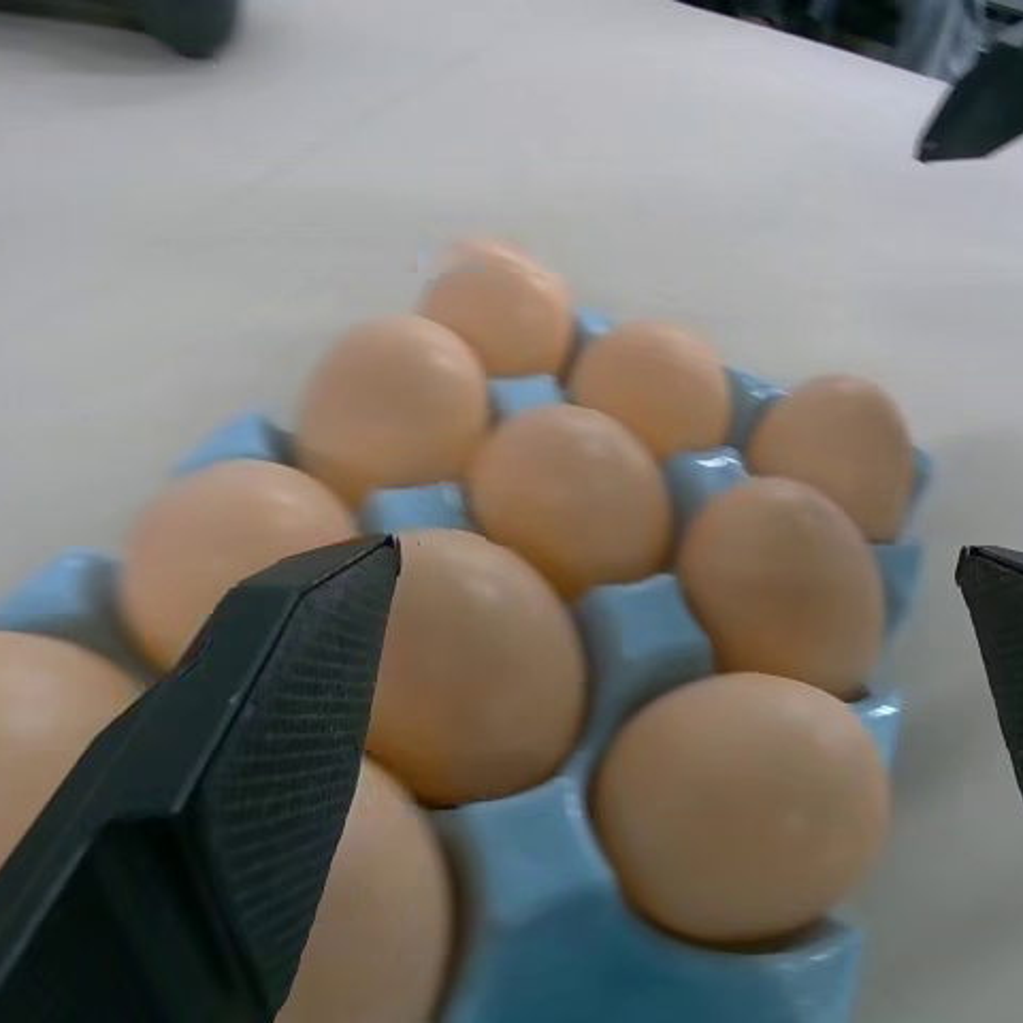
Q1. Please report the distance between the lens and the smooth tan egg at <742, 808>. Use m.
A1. 0.118 metres.

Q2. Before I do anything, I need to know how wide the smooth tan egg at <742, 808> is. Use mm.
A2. 43 millimetres.

